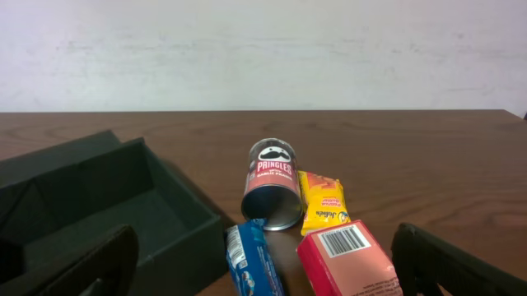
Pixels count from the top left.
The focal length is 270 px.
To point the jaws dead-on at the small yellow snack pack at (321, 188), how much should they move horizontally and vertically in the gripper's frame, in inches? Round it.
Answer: right: 3 in, down: 5 in
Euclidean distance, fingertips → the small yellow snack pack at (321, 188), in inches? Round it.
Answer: 10 in
